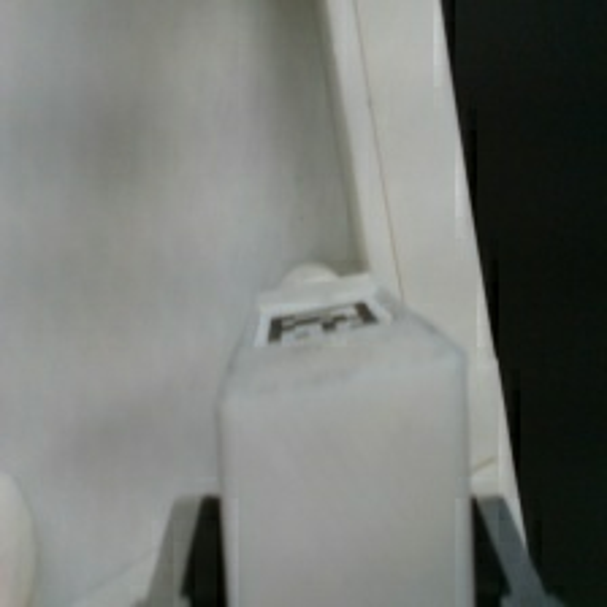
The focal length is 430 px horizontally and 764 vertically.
Of point (573, 326) and point (470, 231), which one is farther from the camera?
Answer:
point (573, 326)
How much is the distance from point (4, 556) to point (415, 264)? (in centimeters) Round it. Number only.
Answer:
13
How far away does point (44, 256) sit from the point where this was shot? (in centimeters) Round it. Number only.
Answer:
14
Find the distance between point (4, 556) and the camera. (in centimeters) Round it. Number only.
Answer:
13
